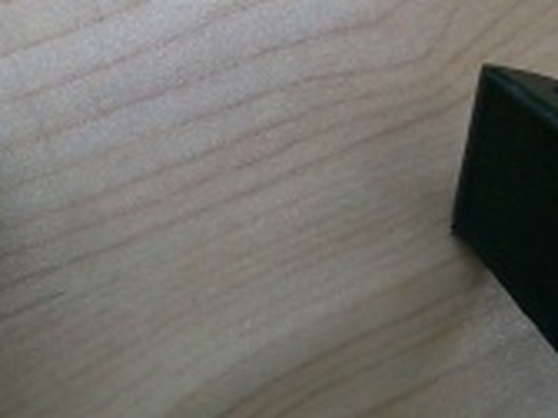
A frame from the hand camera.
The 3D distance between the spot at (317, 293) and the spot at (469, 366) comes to 2 centimeters.
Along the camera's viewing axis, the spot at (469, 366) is 10 centimeters out.
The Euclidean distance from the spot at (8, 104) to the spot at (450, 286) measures 7 centimeters.
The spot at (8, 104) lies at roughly 10 centimeters from the camera.
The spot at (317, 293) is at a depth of 10 centimeters.
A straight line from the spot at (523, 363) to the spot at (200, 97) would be 6 centimeters long.
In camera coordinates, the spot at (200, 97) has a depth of 11 centimeters.
